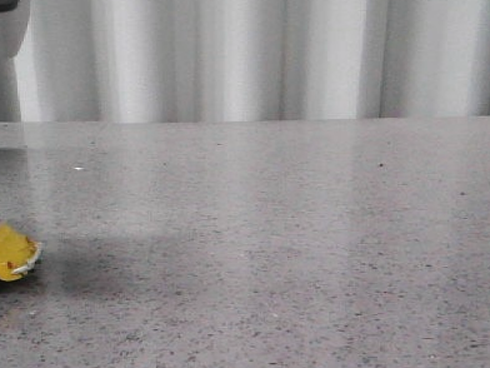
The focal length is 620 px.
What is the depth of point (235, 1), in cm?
67.3
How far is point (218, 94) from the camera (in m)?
0.741
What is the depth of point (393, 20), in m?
0.757
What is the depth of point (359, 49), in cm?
69.4
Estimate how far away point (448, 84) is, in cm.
71.7
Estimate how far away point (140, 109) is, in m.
0.719
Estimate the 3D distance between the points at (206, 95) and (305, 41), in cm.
13.8
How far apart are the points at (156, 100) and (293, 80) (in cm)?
18.1
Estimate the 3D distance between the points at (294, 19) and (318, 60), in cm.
7.3
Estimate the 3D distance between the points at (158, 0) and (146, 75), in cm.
8.3
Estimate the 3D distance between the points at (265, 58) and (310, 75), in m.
0.064
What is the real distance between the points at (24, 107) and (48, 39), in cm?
8.2
